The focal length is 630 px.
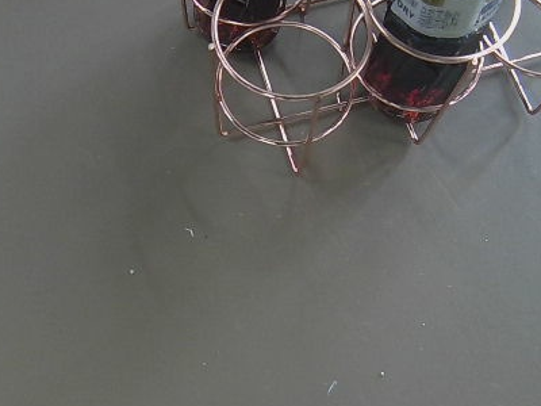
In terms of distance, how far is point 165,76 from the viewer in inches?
18.05

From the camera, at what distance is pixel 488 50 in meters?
0.34

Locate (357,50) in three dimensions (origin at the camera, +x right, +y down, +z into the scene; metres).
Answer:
(0.065, -0.113, 0.472)

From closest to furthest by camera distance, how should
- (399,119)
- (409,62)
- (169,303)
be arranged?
(409,62) < (169,303) < (399,119)

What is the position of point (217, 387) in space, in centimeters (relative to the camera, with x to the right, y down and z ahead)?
(-3.3, 11.6, 39.1)

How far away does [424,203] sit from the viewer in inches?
17.19

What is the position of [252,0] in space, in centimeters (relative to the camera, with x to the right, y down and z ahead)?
(-1.2, -13.3, 41.7)

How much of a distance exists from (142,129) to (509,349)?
0.946 ft

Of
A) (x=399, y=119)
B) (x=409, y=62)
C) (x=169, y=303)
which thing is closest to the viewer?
(x=409, y=62)

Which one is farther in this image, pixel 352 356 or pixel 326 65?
pixel 326 65

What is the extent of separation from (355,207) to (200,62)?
15.5cm

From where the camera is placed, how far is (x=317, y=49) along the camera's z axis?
47.1 cm

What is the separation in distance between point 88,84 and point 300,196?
0.17m

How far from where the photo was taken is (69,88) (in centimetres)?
45.2

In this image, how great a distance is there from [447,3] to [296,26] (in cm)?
13.8

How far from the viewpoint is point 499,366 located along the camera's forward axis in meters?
0.40

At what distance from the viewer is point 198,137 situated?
1.459 feet

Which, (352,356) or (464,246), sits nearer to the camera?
(352,356)

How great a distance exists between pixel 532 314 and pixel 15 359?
0.34 m

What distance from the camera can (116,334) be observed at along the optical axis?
398 mm

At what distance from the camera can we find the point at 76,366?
0.39 meters

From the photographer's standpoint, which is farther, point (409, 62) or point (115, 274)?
point (115, 274)

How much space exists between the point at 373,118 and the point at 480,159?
8.1 cm
